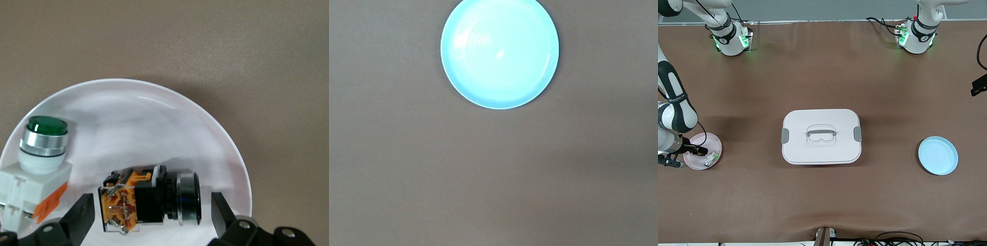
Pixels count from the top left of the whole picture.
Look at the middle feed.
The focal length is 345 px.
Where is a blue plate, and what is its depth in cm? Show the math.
Location: (500, 49)
Edges: (440, 48), (558, 48)
Apparent size = 558 − 440 = 118 px
Physical size ≈ 18.7 cm
Distance = focal length × physical size / apparent size = 345 × 18.7 / 118 = 54.7 cm
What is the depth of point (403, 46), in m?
0.556
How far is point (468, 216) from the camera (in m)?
0.616
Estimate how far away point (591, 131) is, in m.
0.580
